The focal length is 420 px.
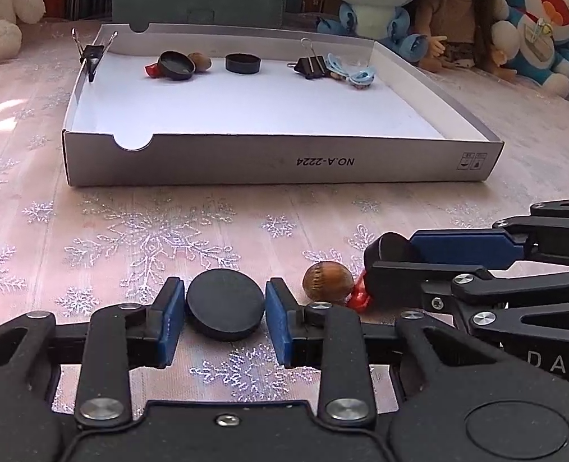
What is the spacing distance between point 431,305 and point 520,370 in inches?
3.23

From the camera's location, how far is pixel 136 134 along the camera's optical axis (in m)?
0.261

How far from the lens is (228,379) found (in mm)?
153

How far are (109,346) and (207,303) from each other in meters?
0.083

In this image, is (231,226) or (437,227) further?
(437,227)

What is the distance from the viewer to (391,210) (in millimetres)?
254

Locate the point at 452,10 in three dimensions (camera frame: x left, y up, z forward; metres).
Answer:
(-0.260, 0.313, 0.522)

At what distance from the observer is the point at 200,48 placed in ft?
1.275

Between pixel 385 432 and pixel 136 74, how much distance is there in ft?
1.162

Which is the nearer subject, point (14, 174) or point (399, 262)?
point (399, 262)

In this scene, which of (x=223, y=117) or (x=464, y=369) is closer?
(x=464, y=369)

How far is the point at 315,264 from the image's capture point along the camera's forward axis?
0.689ft

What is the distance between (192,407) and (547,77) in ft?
2.525

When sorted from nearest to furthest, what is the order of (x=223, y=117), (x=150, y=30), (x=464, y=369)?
(x=464, y=369) → (x=223, y=117) → (x=150, y=30)

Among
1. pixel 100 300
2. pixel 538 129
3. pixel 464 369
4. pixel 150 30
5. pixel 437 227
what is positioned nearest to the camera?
pixel 464 369

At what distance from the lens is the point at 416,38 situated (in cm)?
47.6

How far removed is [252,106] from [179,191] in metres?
0.127

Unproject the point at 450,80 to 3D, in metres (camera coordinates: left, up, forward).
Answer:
(-0.225, 0.190, 0.496)

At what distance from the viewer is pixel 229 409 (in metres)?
0.064

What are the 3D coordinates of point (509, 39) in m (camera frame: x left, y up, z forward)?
(-0.366, 0.284, 0.541)

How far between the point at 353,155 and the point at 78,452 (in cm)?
22.5

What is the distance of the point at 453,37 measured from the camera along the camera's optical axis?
54.7 cm

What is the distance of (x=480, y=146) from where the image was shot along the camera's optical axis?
0.911 feet
